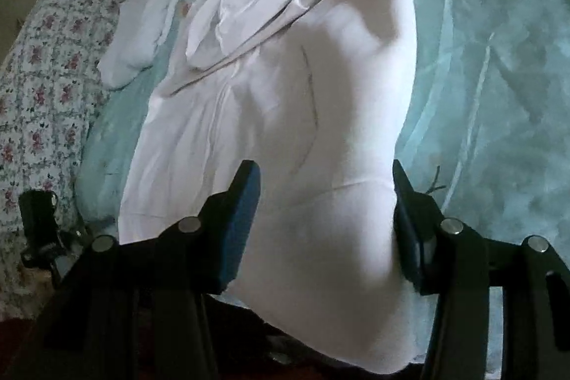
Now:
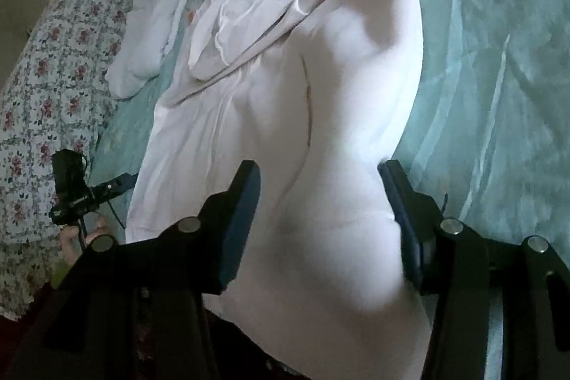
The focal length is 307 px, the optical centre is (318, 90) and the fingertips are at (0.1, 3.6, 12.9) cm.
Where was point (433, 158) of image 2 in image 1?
[426, 136]
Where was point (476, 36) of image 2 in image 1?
[464, 33]
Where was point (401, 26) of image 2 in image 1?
[399, 23]
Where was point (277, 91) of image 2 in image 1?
[276, 81]
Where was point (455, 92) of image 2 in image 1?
[445, 80]
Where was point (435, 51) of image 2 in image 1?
[428, 46]
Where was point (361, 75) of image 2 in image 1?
[364, 67]
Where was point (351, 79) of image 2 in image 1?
[355, 71]
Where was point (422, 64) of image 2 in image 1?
[416, 57]
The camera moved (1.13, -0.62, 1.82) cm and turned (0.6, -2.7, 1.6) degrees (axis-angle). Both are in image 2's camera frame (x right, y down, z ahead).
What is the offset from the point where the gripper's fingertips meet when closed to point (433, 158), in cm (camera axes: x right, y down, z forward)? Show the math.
Match in image 1: (426, 136)
Lens distortion: too large to triangulate
Depth by eye ≈ 11.3 cm
Right of the camera ≈ 4.6 cm
Down from the camera ≈ 2.7 cm
Offset = (right, down, depth) - fingertips = (4.6, 2.7, 11.3) - (0.1, 3.6, 12.9) = (4.5, -0.9, -1.6) cm
Would the fingertips close on that exact spot? maybe
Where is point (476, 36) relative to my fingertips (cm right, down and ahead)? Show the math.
Match in image 1: (464, 33)
Lens distortion: too large to triangulate
Depth by eye ≈ 12.2 cm
Right of the camera ≈ 7.0 cm
Down from the camera ≈ -2.4 cm
Offset = (right, down, depth) - fingertips = (7.0, -2.4, 12.2) - (0.1, 3.6, 12.9) = (6.9, -6.0, -0.7) cm
Would the fingertips close on that exact spot? no
